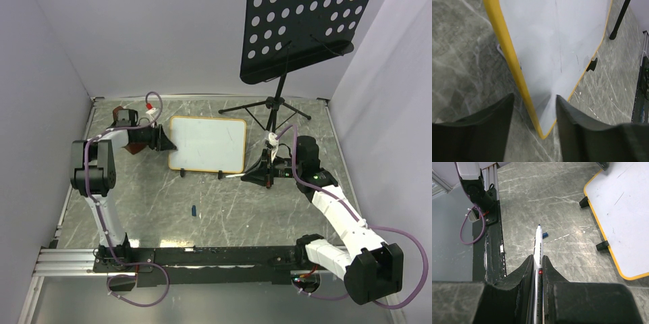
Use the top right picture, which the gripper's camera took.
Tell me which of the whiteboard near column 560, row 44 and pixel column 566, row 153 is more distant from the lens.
The whiteboard near column 560, row 44
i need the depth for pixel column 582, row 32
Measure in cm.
18.5 cm
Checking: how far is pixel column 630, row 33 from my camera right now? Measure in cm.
55.8 cm
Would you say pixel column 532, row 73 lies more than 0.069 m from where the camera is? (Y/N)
Y
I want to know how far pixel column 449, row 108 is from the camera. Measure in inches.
6.2 in
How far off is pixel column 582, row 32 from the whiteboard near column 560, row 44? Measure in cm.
7.0 cm
